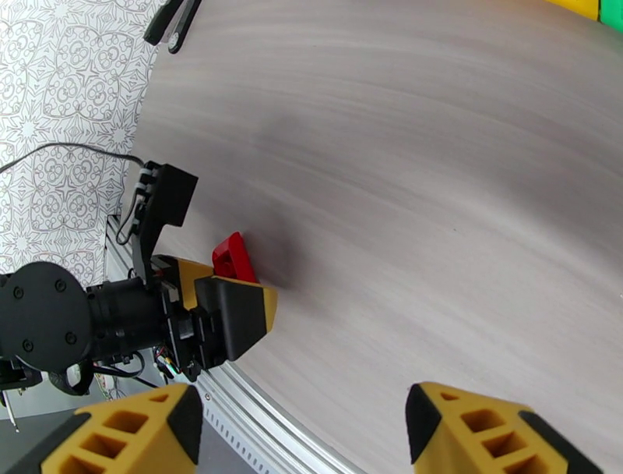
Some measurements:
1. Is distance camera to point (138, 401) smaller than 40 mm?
no
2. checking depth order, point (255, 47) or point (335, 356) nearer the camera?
point (335, 356)
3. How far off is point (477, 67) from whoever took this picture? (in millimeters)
174
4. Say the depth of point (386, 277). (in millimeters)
229
